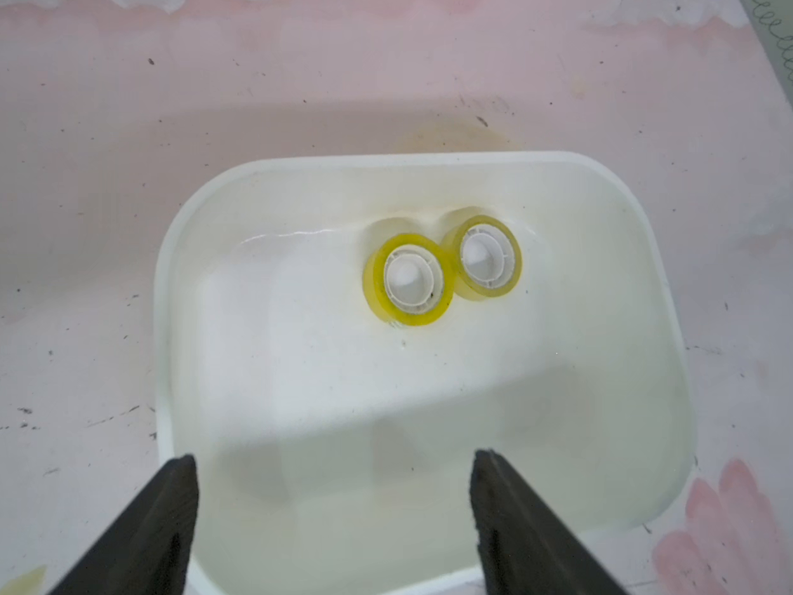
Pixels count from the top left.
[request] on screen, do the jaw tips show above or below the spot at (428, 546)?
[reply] Above.
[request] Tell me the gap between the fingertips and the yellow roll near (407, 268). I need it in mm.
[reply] About 164 mm.
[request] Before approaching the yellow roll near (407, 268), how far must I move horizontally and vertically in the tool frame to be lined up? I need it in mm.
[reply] Right: 42 mm; down: 39 mm.
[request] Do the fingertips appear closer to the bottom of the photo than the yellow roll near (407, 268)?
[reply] Yes.
